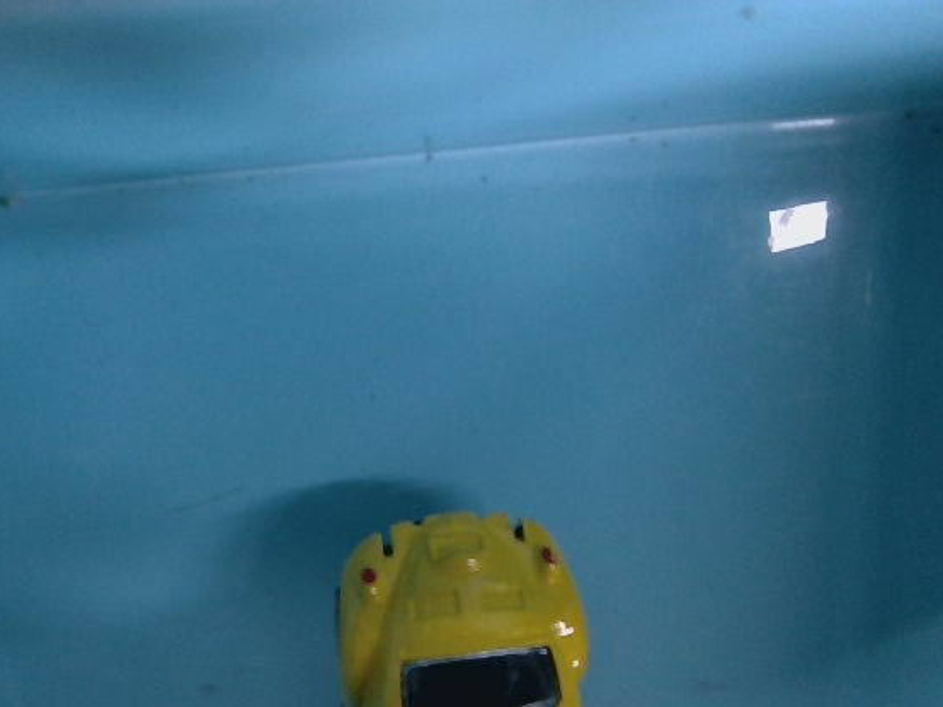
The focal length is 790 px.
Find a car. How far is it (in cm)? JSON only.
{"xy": [462, 631], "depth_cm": 12.6}
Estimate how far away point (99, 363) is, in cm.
16.6
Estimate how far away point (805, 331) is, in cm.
16.6
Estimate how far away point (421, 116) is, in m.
0.155
